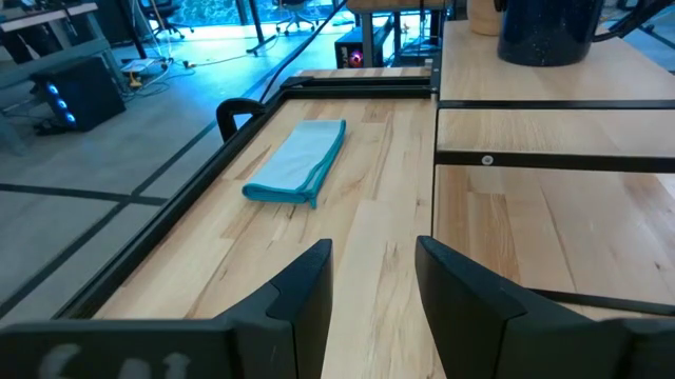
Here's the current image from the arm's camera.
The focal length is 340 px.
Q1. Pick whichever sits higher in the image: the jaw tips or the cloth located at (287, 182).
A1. the cloth located at (287, 182)

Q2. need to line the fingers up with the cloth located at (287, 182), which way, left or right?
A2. left

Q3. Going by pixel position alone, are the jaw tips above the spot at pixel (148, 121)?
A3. no

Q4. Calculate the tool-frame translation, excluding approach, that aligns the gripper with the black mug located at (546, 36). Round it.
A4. right: 7 inches and up: 3 inches

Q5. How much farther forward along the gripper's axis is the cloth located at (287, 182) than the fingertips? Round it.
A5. 13 inches

